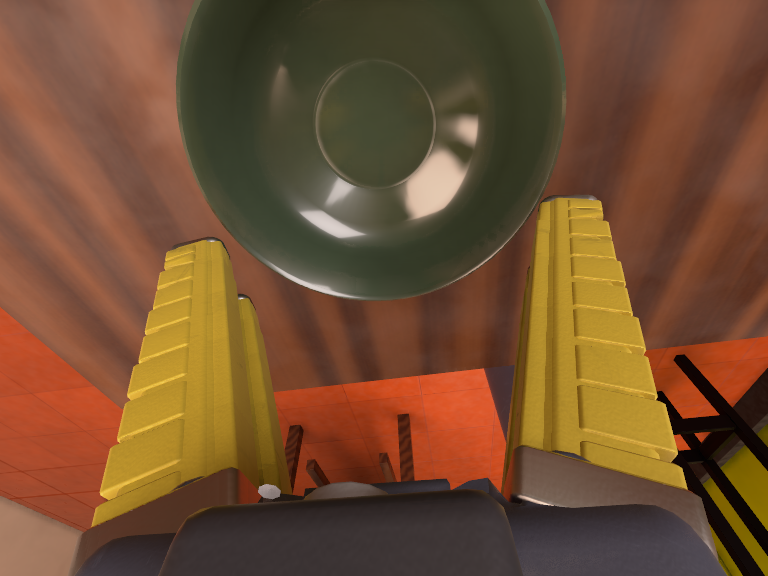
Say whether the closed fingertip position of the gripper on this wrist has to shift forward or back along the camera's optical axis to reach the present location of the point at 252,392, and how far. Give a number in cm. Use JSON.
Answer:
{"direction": "back", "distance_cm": 3.5}

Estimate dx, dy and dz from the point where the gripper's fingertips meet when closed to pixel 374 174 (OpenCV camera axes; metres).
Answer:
(-0.004, -0.051, 0.040)

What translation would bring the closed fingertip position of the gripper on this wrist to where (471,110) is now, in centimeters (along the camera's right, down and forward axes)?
(4.2, -7.2, 1.4)

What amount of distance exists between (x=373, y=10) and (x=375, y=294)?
12.3cm

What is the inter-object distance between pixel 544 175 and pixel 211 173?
0.137 meters

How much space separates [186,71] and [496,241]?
138 mm

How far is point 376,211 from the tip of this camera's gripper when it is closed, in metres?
0.058

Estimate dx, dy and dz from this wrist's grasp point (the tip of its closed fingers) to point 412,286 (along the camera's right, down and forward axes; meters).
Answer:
(0.016, 0.011, 0.033)

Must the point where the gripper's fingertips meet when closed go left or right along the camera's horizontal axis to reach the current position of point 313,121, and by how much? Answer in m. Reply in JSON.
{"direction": "left", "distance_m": 0.034}

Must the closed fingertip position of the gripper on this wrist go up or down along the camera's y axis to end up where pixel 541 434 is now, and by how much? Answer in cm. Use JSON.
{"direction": "down", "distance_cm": 3.8}

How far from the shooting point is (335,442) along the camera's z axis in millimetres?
1939

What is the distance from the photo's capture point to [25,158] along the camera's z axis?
0.606 feet

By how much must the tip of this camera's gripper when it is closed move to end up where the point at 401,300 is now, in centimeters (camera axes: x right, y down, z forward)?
(1.4, 2.1, 10.8)

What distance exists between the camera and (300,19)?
13.5 cm

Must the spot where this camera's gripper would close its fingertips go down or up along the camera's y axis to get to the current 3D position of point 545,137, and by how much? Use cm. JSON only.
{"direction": "up", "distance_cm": 4.7}

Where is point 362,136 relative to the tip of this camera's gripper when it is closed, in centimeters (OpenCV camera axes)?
(-1.0, -6.6, 2.8)

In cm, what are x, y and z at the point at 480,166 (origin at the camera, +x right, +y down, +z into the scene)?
(4.9, -6.1, 17.2)

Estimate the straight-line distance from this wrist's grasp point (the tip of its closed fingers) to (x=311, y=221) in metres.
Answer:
0.063

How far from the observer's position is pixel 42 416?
1.718 meters

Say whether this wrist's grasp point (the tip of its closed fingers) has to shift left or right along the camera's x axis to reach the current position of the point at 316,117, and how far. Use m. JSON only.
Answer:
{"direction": "left", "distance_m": 0.033}
